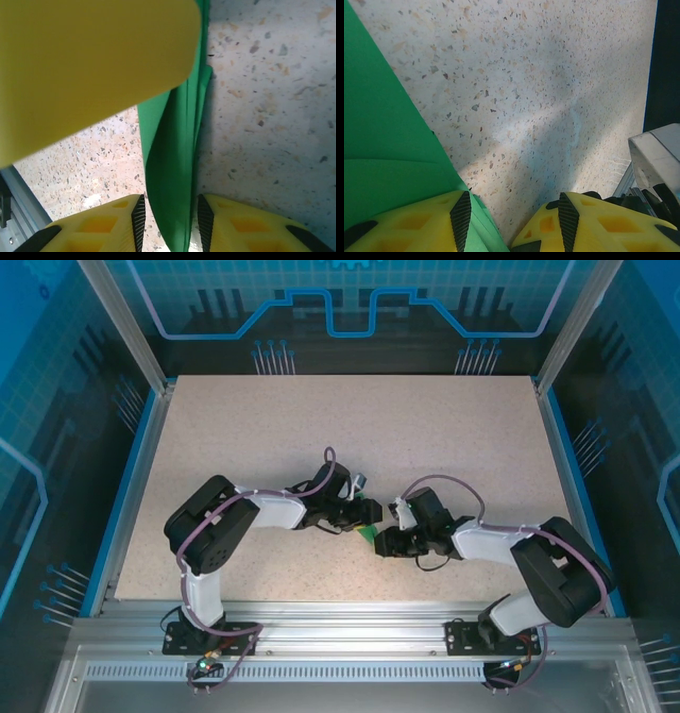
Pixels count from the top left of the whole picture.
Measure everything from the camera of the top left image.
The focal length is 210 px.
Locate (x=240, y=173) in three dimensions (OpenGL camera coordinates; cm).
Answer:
(2.9, -1.8, -8.2)

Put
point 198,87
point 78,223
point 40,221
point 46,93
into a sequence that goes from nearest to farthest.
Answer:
point 46,93
point 78,223
point 198,87
point 40,221

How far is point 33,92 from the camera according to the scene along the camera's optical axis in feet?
0.078

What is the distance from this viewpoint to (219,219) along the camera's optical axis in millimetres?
66

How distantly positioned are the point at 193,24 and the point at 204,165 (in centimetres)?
6.6

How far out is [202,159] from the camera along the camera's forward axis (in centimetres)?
9.3

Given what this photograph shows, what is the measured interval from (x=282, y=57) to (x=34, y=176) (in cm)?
26.4

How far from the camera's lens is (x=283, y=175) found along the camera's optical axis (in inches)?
2.85

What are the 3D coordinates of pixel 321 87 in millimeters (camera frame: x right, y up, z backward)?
(48, 13, -63)

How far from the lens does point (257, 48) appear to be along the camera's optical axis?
7.4 cm

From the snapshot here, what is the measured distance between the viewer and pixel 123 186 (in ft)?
0.430

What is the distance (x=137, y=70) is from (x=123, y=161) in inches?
4.05

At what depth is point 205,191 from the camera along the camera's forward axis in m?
0.093

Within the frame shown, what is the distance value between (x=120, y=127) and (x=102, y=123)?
1.9 cm

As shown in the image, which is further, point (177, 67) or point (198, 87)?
point (198, 87)

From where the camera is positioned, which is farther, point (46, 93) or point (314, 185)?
point (314, 185)

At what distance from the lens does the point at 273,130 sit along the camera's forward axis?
73 millimetres

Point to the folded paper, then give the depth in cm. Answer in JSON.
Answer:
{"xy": [170, 158], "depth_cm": 9.5}
